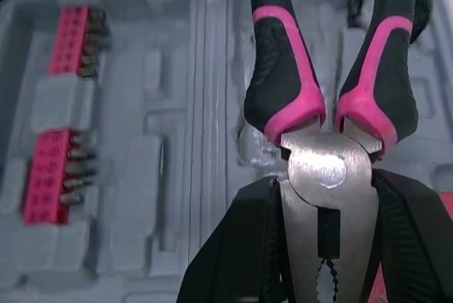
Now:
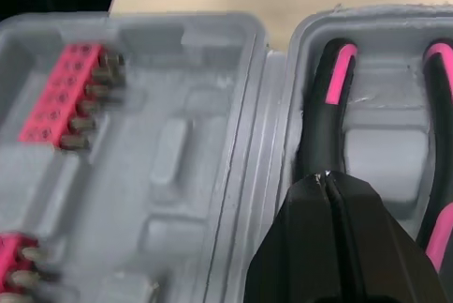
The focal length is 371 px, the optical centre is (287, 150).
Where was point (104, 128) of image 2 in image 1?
[103, 63]
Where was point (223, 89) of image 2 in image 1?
[181, 28]
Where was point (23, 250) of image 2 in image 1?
[74, 138]
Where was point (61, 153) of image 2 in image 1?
[81, 79]
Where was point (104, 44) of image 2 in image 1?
[90, 5]
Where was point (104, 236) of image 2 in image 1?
[120, 128]
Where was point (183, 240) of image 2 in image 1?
[172, 121]
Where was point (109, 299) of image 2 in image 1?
[136, 153]
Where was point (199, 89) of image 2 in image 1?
[164, 30]
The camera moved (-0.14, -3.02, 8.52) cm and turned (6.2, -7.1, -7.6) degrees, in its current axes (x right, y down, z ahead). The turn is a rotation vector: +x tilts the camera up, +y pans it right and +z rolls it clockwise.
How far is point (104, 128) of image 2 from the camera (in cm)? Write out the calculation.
Same point in image 1: (103, 63)
Lens distortion: small
With the camera's turn undone = (103, 63) rotated by (-6.2, 7.1, 7.6) degrees = (170, 89)
Parallax in x = 170 - 104 = 66 px
Pixels from centre = 170 - 287 = -117 px
Depth = (focal length * move right - pixels from centre * move ahead) / parallax = (371 * (-0.14) - (-117) * 8.52) / 66 = (-51.94 - (-996.84)) / 66 = 944.9 / 66 = 14.3 cm
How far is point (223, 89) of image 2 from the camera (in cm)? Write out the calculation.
Same point in image 1: (181, 28)
Lens distortion: small
With the camera's turn undone = (181, 28) rotated by (-6.2, 7.1, 7.6) degrees = (245, 64)
Parallax in y = 64 - 89 = -25 px
Pixels from centre = 64 - 150 = -86 px
Depth = (focal length * move down - pixels from centre * move ahead) / parallax = (371 * (-3.02) - (-86) * 8.52) / (-25) = (-1120.42 - (-732.72)) / (-25) = -387.7 / (-25) = 15.5 cm
